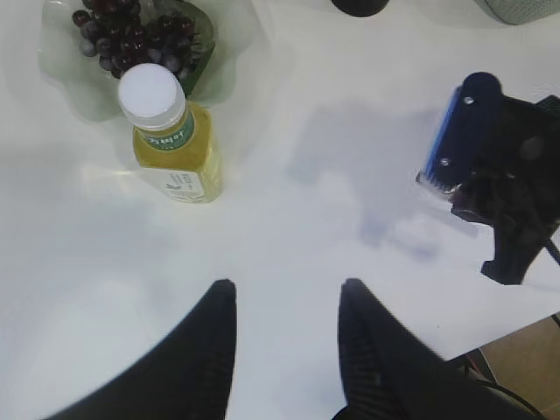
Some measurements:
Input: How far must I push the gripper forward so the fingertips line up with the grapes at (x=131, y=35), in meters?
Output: 0.377 m
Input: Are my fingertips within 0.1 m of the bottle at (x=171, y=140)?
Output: no
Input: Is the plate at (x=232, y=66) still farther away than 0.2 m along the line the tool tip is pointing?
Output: yes
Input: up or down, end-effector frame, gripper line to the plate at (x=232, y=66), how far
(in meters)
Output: 0.036 m up
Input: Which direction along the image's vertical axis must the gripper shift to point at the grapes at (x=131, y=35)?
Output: up
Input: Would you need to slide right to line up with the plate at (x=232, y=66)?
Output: no
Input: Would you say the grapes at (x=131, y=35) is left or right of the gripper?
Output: left
